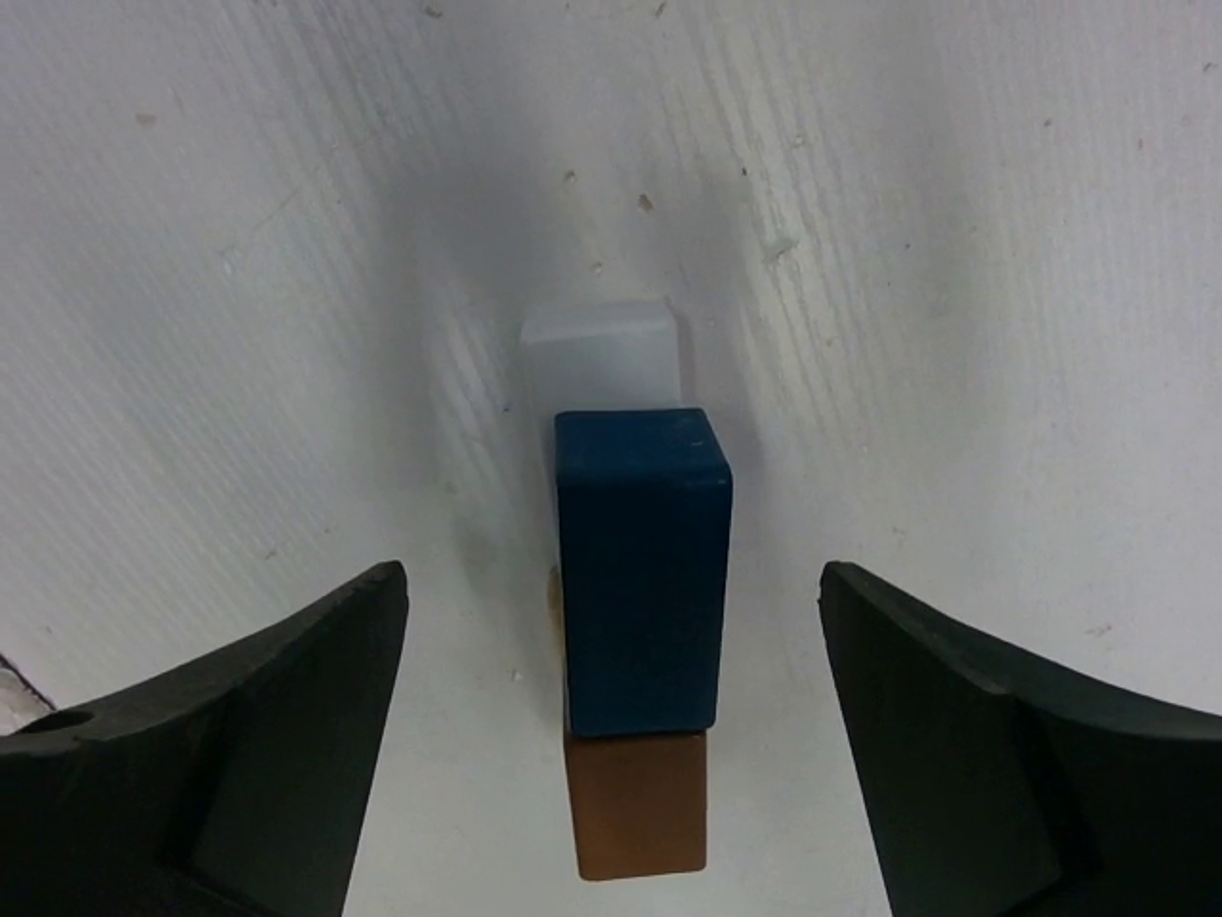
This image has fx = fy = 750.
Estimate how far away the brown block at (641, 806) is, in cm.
15.4
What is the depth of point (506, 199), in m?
0.143
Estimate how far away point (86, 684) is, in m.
0.188
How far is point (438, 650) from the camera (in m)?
0.191
